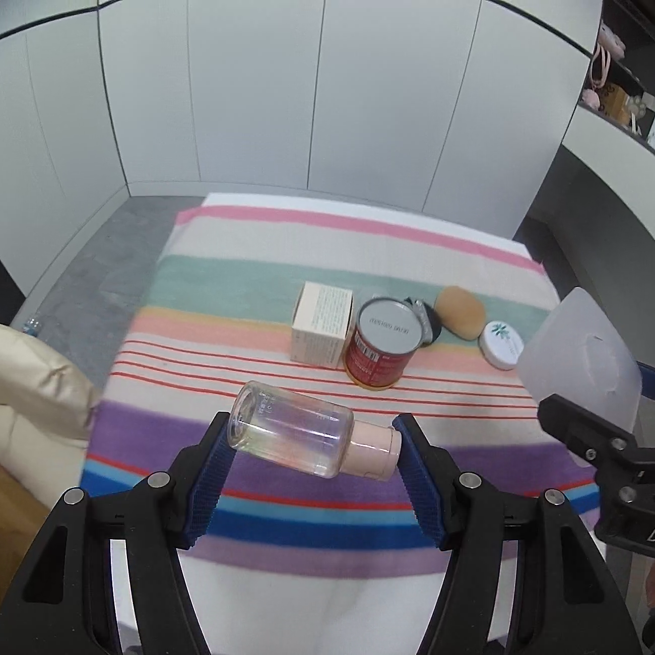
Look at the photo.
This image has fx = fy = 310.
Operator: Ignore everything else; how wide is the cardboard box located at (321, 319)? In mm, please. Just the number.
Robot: 42
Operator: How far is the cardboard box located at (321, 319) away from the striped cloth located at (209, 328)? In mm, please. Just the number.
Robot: 117
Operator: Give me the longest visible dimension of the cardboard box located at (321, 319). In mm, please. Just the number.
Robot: 68
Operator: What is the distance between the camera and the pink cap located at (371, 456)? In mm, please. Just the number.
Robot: 98
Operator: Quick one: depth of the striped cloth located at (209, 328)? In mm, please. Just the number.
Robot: 288
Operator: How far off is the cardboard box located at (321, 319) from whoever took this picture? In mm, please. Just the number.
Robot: 241
